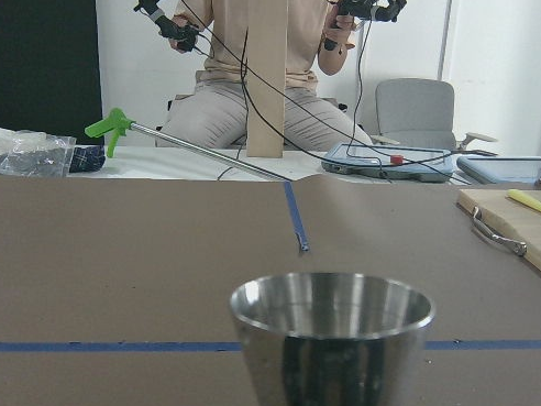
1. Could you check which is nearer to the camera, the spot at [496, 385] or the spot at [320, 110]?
spot at [496, 385]
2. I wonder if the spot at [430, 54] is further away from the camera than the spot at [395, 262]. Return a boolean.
True
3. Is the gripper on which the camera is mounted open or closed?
This cannot be determined, because the jaws of that gripper are not visible in the photo.
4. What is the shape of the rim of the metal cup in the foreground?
The rim of the metal cup is circular.
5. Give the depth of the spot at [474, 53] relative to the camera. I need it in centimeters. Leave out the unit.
260.7
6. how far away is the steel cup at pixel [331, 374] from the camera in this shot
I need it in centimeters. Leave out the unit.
17.1
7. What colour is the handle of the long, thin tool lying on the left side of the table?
Bright green
